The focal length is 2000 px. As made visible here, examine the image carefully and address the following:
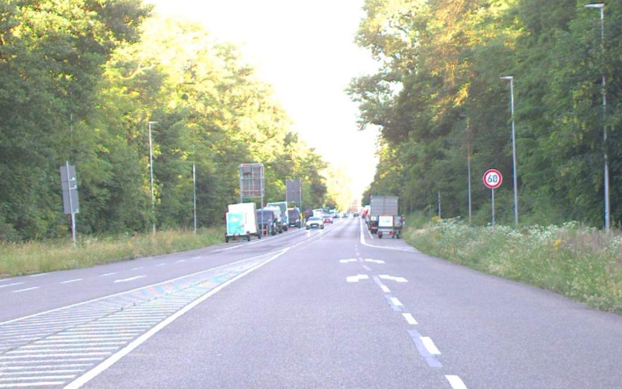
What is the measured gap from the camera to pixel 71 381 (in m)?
18.3

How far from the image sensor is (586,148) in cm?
7327

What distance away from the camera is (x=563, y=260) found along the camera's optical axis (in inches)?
1707

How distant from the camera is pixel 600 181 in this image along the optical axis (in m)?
75.2

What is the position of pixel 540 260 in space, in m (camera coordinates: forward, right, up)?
(48.62, 5.58, -1.60)

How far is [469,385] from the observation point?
58.1ft

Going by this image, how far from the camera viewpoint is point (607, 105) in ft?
221

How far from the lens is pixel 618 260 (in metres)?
36.5

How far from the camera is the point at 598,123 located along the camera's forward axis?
6794 cm

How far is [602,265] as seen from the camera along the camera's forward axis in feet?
125
